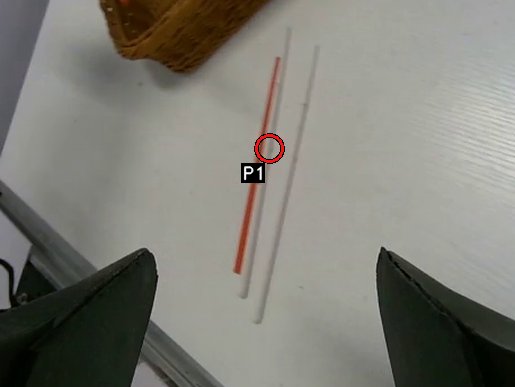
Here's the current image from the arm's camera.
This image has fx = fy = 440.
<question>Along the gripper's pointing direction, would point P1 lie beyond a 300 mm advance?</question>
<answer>No.</answer>
